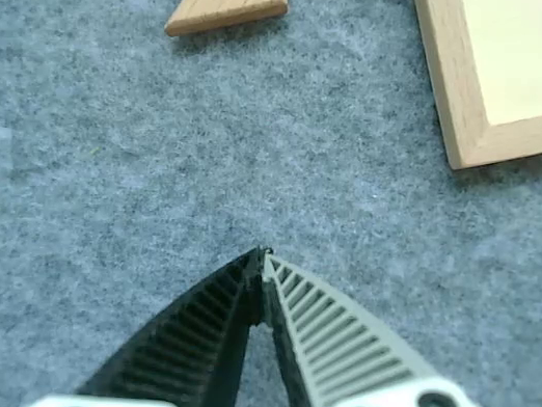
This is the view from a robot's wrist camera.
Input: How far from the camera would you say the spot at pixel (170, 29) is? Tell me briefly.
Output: About 0.128 m.
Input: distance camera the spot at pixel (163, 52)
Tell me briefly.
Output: 0.135 m, roughly.
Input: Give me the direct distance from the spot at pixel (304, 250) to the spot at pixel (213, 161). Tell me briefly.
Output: Looks like 0.036 m.
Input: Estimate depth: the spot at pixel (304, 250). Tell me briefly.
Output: Somewhere near 0.132 m.
